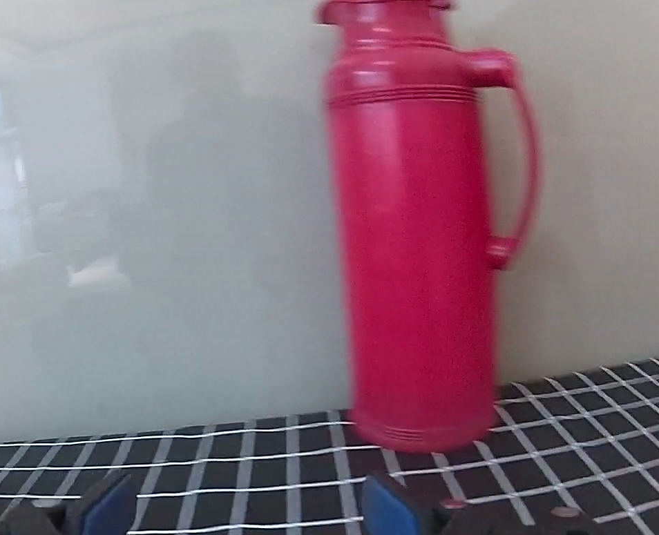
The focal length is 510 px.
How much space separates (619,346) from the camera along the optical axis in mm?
526

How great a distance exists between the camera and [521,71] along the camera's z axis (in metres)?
0.48

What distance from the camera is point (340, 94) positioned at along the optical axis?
37.4 centimetres

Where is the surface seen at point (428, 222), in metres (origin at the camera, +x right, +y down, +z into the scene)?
(0.072, -0.034, 0.370)

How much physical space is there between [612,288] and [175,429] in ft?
1.61

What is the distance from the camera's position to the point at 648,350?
531 mm

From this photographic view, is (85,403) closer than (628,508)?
No

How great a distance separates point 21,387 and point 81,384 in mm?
75

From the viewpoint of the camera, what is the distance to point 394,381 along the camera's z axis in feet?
1.30

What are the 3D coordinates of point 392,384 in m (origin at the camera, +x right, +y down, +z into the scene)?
(0.050, 0.090, 0.396)

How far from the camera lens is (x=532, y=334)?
514mm

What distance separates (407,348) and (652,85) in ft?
1.46

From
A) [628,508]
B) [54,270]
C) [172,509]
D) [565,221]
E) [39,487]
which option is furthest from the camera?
[565,221]

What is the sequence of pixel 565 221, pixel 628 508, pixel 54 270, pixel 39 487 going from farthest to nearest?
pixel 565 221
pixel 54 270
pixel 39 487
pixel 628 508

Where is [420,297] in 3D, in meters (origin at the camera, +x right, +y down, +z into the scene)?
(0.068, 0.021, 0.380)

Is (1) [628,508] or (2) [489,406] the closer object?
(1) [628,508]

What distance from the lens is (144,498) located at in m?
0.34

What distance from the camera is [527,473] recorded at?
1.127 ft

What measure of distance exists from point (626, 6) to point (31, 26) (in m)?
0.65

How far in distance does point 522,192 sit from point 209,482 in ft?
1.31

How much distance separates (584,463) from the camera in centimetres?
34.4

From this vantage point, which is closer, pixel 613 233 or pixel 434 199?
pixel 434 199

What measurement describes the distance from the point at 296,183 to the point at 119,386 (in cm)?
26.8
